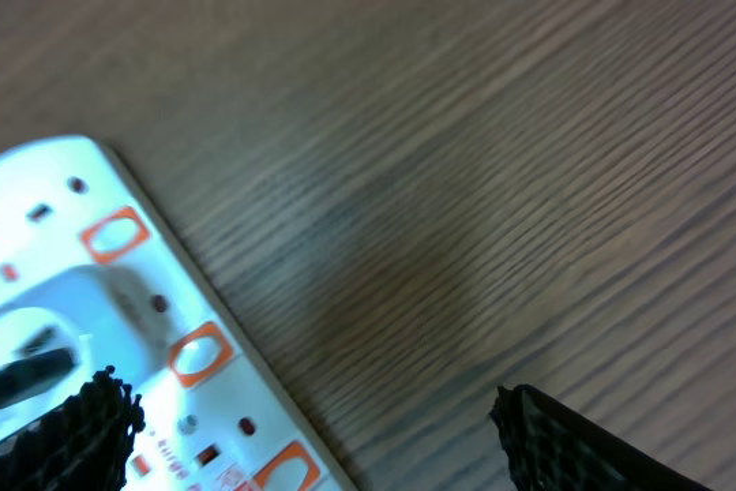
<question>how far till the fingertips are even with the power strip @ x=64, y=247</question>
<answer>76 mm forward.</answer>
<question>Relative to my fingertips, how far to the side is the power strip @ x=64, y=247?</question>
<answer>98 mm left, approximately.</answer>
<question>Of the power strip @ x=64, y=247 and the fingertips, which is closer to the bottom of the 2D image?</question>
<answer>The fingertips are closer to the bottom edge than the power strip @ x=64, y=247.</answer>
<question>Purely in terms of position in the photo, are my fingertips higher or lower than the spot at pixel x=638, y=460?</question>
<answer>In the photo, the fingertips appear higher than the spot at pixel x=638, y=460.</answer>
